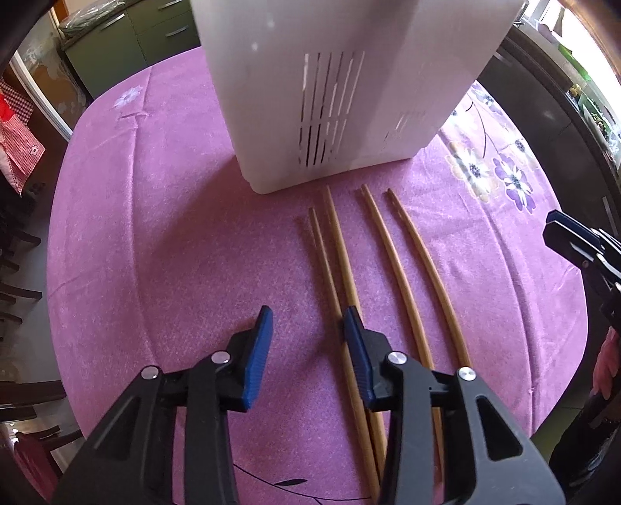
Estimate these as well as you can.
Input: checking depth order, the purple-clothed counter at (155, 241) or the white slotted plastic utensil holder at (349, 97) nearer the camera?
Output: It looks like the white slotted plastic utensil holder is nearer.
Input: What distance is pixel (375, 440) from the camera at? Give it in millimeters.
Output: 110mm, roughly.
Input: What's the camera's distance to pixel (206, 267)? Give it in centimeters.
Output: Somewhere near 13.4cm.
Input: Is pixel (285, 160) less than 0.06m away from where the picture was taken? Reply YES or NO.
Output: NO
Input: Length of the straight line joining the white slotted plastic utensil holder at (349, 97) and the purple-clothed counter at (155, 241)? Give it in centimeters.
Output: ~14.3cm
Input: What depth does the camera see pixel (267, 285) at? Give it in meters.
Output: Pixel (267, 285) sits about 0.134m away.
